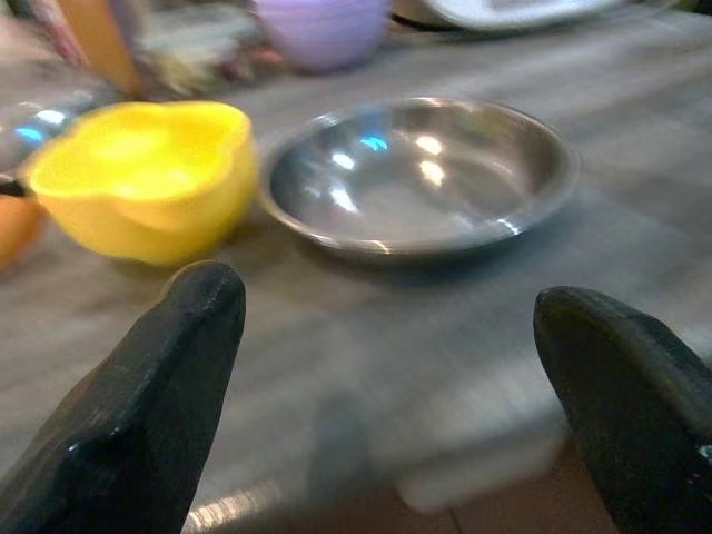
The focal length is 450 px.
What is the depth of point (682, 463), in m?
0.06
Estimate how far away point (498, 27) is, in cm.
47.9
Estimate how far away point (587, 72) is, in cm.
37.3
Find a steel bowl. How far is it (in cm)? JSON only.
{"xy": [416, 172], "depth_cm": 26.3}
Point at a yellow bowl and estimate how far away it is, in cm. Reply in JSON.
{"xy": [145, 167], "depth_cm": 25.9}
